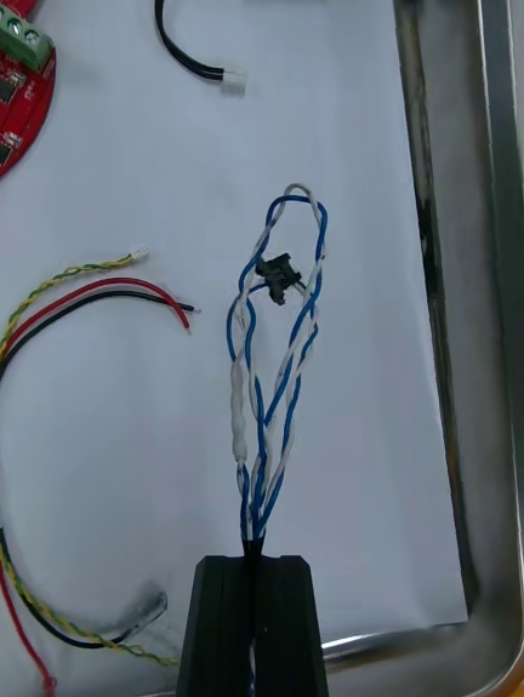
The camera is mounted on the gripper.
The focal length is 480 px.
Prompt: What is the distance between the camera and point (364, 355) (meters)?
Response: 0.185 m

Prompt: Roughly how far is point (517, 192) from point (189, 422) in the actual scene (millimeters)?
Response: 136 mm

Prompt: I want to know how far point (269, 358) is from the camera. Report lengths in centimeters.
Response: 17.8 cm

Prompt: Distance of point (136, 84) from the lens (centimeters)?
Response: 15.5 cm

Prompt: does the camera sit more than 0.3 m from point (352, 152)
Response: nope

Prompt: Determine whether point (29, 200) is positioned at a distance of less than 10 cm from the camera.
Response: nope

